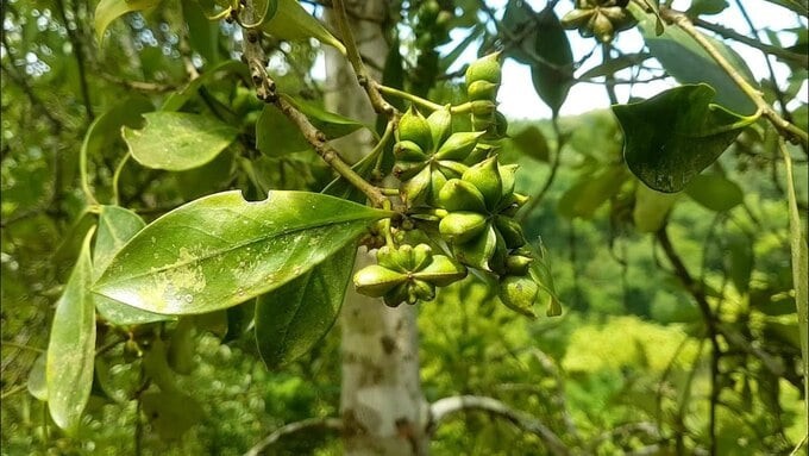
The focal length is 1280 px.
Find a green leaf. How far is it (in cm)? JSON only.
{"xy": [231, 249], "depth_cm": 34.1}
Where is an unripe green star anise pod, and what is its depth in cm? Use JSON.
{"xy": [407, 274], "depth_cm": 34.5}
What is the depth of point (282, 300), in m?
0.38
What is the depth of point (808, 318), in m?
0.39
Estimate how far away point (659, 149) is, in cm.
37.5
